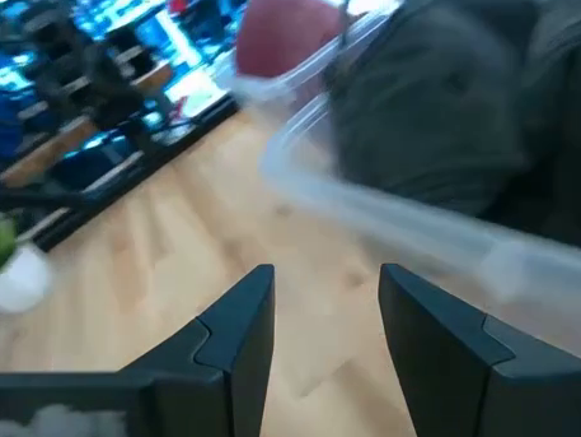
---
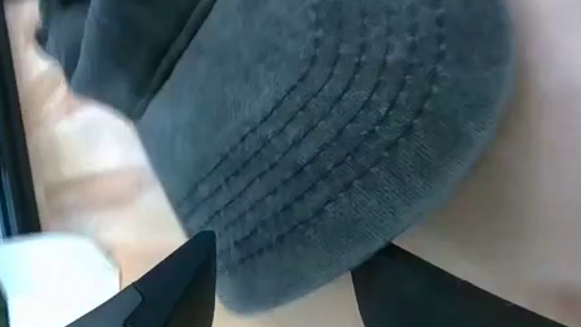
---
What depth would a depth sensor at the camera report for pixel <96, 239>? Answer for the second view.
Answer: 0.281 metres
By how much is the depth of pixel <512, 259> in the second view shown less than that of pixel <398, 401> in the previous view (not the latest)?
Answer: 0.137 metres
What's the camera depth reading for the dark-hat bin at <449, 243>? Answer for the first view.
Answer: 0.118 metres
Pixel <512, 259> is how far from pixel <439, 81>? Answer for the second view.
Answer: 0.047 metres
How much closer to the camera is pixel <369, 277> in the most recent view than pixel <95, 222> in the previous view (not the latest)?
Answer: 0.605 metres
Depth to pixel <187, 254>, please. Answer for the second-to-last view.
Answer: 0.480 metres
